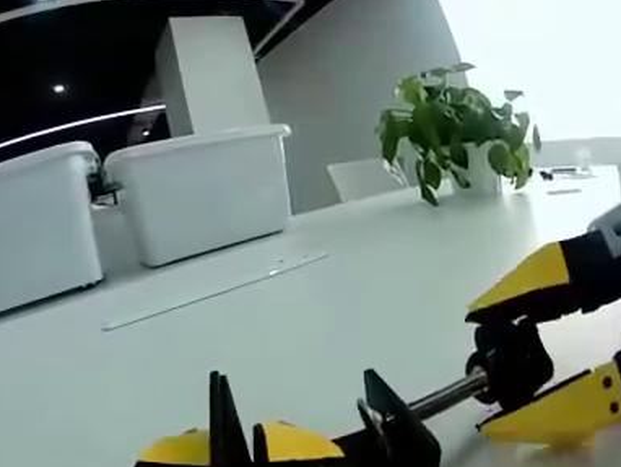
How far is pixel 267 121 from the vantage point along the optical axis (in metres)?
2.965

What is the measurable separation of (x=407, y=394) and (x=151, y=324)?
0.849 feet

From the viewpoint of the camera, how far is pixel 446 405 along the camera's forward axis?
0.095m

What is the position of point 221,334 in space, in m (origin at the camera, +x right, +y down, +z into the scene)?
(-0.070, 0.081, 0.261)

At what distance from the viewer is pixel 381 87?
9.048 ft

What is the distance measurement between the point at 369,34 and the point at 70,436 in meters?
3.217

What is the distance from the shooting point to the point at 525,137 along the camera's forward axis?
668 millimetres

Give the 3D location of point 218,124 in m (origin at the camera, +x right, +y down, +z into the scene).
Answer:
(-0.739, -0.925, 2.709)

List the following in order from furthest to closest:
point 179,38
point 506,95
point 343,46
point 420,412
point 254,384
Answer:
point 343,46
point 179,38
point 506,95
point 254,384
point 420,412

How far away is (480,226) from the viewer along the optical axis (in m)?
0.457

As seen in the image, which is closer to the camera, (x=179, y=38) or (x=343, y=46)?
(x=179, y=38)

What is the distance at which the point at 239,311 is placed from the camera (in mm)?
307

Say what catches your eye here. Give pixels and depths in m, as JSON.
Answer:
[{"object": "white desk", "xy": [36, 401], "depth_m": 0.164}, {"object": "black knob", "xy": [512, 360], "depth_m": 0.102}, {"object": "small black clamp fixture", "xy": [402, 441], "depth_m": 0.080}, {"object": "potted green plant", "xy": [451, 132], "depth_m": 0.682}]

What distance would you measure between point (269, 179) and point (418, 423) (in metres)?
0.698

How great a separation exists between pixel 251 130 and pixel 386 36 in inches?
97.07

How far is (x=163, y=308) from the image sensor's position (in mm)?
354

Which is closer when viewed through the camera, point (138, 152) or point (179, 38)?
point (138, 152)

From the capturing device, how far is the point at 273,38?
3.677 metres
